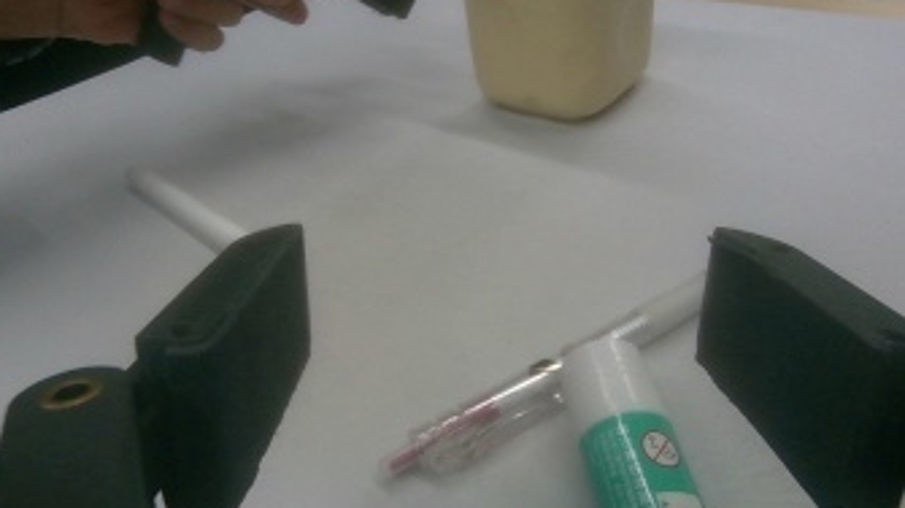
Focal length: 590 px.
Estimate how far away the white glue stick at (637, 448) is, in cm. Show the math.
Real size ≈ 2.2 cm
Edges: (587, 467), (673, 435)
Apparent size = √((673 - 587)² + (467 - 435)²) = 92 px
Depth = focal length × real size / apparent size = 590 × 2.2 / 92 = 14.1 cm
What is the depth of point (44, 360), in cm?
23.4
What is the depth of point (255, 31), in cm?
54.2
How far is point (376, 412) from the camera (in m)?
0.192
